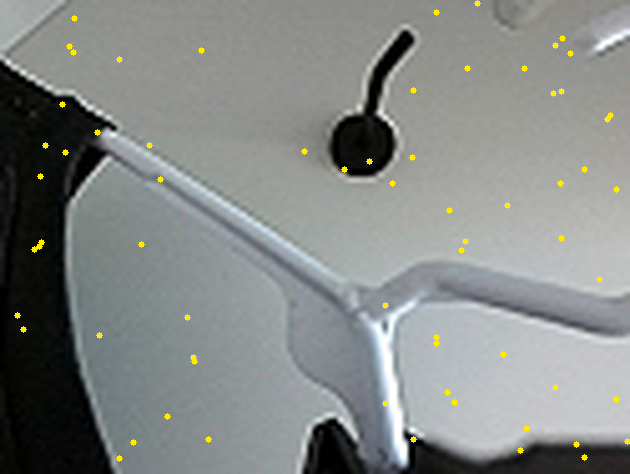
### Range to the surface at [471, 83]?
30.1cm

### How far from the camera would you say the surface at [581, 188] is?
29.3cm

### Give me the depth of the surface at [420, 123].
29.6cm

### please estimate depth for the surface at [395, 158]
29.2cm

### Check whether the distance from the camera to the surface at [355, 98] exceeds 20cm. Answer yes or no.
yes

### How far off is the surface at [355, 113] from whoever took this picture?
29.4cm

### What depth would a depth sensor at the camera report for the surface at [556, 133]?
29.8cm

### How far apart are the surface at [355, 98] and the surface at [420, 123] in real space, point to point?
4.4cm

